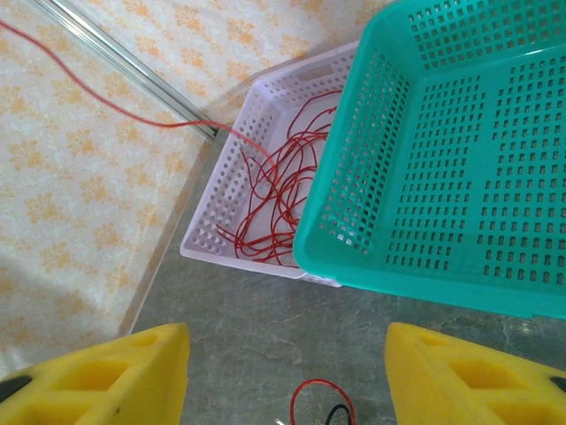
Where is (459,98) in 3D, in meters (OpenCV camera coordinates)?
(0.213, -0.137, 0.424)

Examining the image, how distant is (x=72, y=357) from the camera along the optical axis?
0.232ft

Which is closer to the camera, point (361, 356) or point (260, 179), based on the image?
point (361, 356)

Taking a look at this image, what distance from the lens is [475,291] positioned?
0.733ft

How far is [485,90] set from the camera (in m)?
0.41

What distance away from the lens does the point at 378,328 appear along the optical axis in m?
0.36

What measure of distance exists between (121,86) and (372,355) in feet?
2.29

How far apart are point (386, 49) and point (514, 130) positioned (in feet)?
0.60

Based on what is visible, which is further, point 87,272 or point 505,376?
point 87,272

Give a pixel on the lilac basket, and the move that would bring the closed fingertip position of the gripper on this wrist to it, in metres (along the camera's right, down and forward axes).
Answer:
(205,237), offset (-0.127, 0.009, 0.446)

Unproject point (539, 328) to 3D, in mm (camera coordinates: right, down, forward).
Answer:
(205, 97, 277)

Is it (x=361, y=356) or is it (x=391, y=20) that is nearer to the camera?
(x=361, y=356)

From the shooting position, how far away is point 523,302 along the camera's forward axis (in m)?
0.20

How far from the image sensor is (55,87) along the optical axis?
0.63 meters

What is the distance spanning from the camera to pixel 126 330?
0.72 metres

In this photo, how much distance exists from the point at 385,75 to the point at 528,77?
6.13 inches

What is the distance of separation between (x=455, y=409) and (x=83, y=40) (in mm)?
812

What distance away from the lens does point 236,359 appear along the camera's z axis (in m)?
0.46
